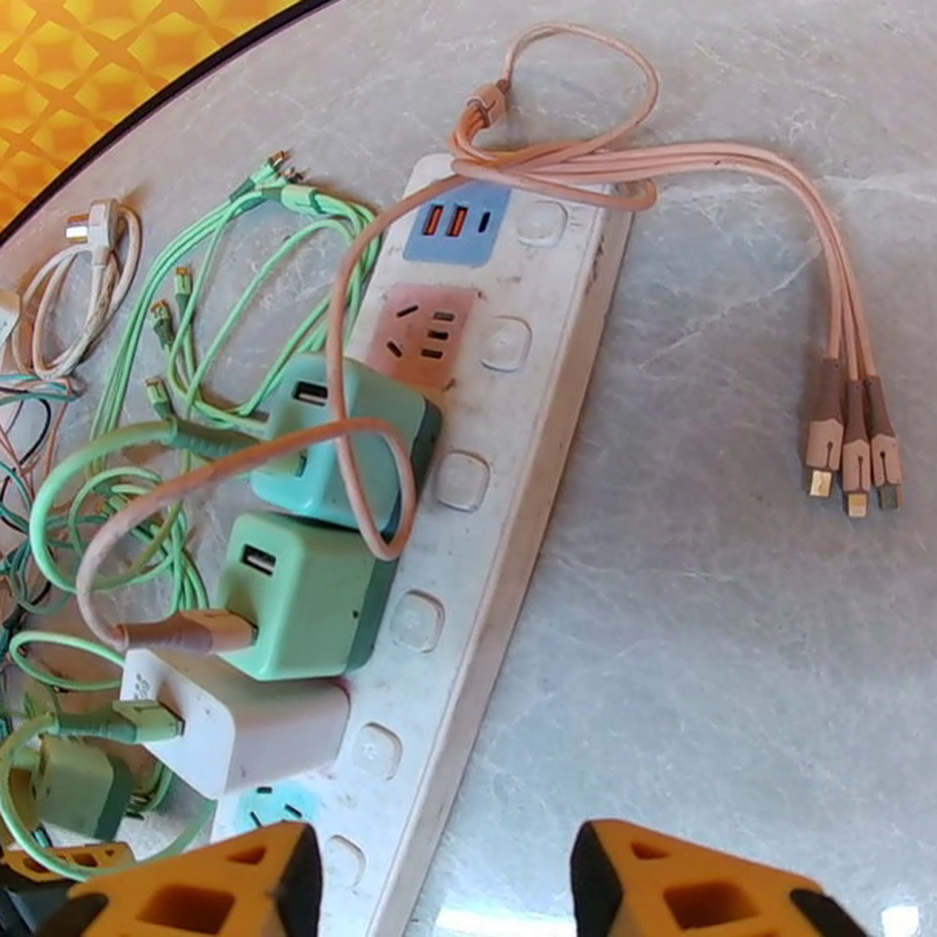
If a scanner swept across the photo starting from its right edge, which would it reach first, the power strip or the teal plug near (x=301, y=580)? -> the power strip
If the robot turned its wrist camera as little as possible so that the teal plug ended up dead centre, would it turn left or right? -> left
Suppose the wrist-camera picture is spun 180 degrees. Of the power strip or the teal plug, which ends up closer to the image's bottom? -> the power strip
